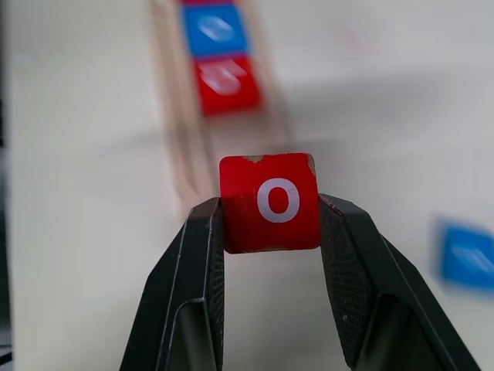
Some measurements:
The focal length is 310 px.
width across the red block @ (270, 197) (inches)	1.2
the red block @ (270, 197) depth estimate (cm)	9.6
